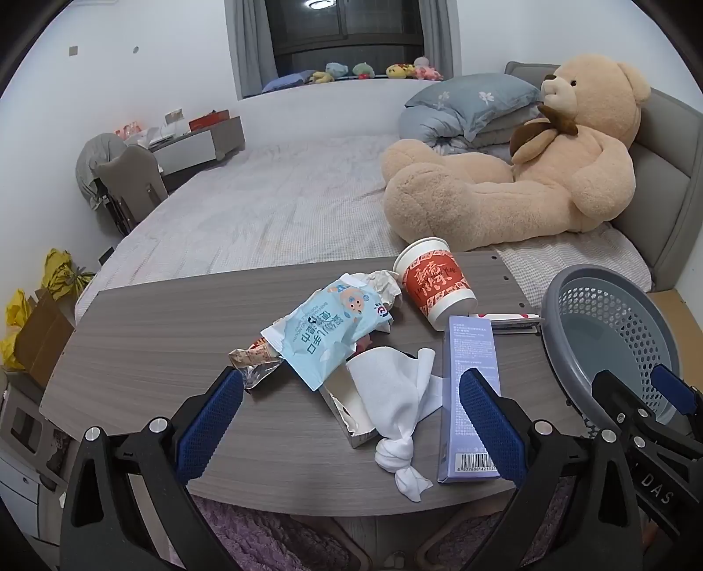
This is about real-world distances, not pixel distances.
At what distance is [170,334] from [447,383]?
337 mm

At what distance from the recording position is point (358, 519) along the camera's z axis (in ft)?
0.506

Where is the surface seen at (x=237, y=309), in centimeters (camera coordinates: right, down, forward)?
(-14.7, 1.9, 32.4)

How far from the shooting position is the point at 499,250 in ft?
1.766

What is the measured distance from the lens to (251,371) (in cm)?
22.6

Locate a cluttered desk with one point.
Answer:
(197,140)

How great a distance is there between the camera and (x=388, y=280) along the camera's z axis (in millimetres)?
266

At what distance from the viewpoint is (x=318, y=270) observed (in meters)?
0.366

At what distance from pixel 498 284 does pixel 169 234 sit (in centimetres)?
92.2

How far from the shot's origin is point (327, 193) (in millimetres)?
810

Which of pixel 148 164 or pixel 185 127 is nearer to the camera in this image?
pixel 148 164

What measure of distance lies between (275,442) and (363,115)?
5.782ft

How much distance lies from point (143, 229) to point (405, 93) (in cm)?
160.6

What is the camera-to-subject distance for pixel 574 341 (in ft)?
1.175

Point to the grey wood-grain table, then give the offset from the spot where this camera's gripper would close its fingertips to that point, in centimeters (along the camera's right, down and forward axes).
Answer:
(154, 333), offset (-27.9, 2.0, 17.2)

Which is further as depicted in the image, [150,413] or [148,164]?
[148,164]

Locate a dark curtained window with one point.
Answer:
[346,22]

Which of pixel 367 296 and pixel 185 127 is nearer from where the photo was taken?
pixel 367 296

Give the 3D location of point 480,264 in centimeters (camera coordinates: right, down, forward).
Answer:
(18.0, -4.2, 34.8)

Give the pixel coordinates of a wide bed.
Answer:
(273, 206)

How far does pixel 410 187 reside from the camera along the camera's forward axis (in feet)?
1.387
